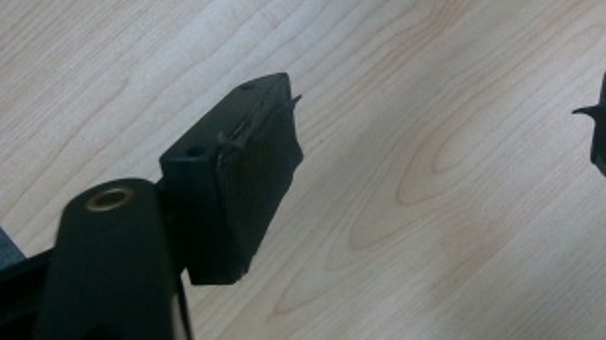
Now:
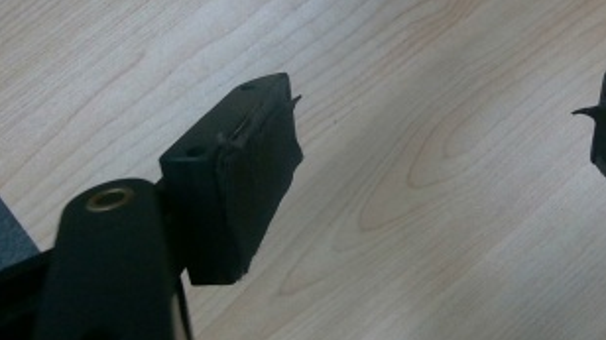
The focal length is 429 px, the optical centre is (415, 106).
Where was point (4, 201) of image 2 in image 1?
[6, 232]
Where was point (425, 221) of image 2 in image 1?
[416, 237]
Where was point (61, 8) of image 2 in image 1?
[44, 39]
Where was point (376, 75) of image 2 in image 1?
[361, 92]
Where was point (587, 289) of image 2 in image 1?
[583, 301]
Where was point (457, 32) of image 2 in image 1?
[442, 42]
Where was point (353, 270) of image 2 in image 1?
[346, 288]
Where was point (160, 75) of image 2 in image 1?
[145, 102]
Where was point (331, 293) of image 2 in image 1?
[326, 312]
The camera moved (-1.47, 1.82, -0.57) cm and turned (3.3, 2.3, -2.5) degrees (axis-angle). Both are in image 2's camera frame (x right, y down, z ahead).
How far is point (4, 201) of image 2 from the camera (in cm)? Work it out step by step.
Same point in image 1: (6, 232)
Lens distortion: small
Corrected for the turn = (6, 232) rotated by (-3.3, -2.3, 2.5) degrees = (-42, 246)
Shift in x = -42 - 4 = -46 px
Pixels from centre = -42 - 415 = -457 px
Depth = (focal length * move right - pixels from centre * move ahead) / shift = (429 * (-1.47) - (-457) * (-0.57)) / (-46) = (-630.63 - 260.49) / (-46) = -891.12 / (-46) = 19.4 cm
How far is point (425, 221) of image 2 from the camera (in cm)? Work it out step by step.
Same point in image 1: (416, 237)
Lens distortion: small
Corrected for the turn = (416, 237) rotated by (-3.3, -2.3, 2.5) degrees = (392, 264)
Shift in y = 264 - 221 = 43 px
Pixels from centre = 264 - 106 = 158 px
Depth = (focal length * move down - pixels from centre * move ahead) / shift = (429 * 1.82 - 158 * (-0.57)) / 43 = (780.78 - (-90.06)) / 43 = 870.84 / 43 = 20.3 cm
